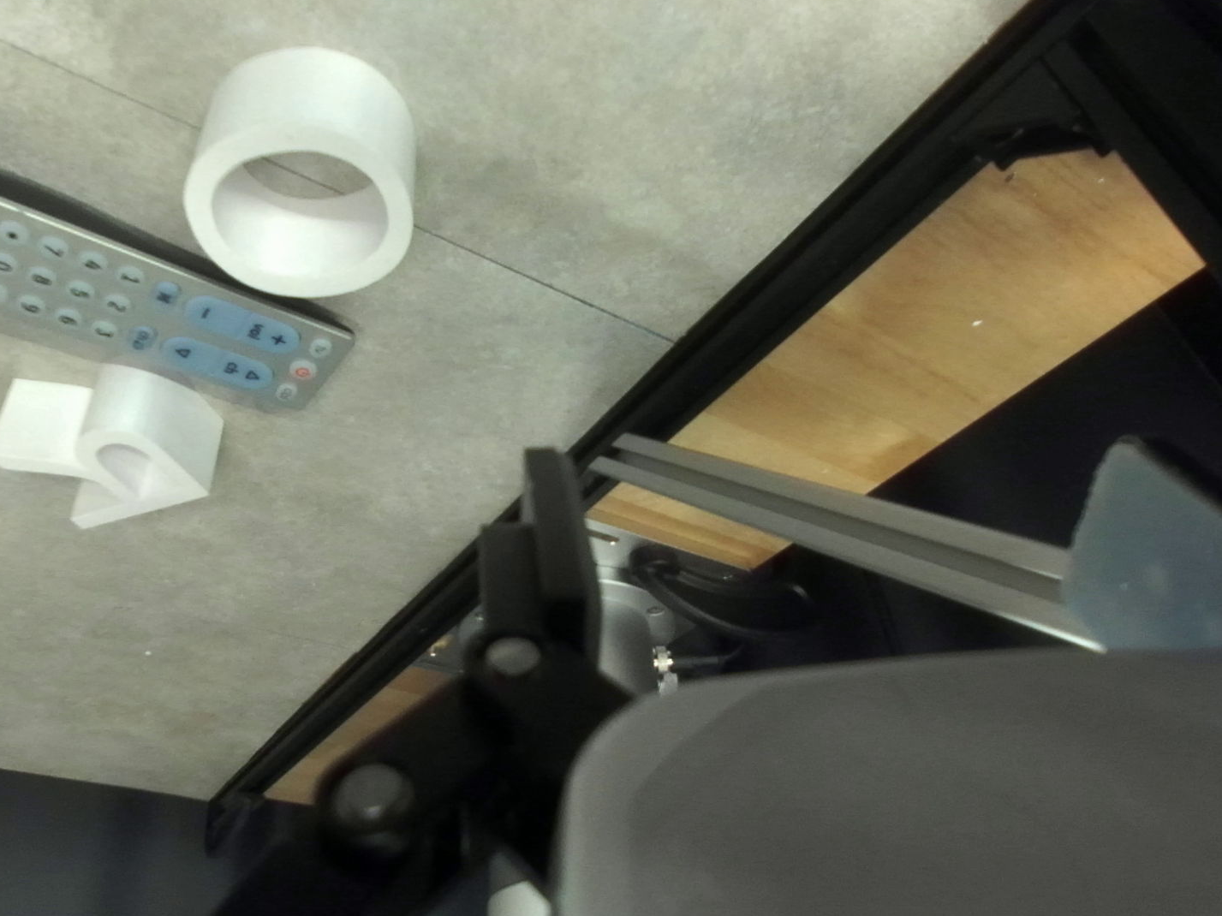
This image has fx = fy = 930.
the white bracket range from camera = 34.5 cm
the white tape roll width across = 6.2 cm
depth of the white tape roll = 25.3 cm
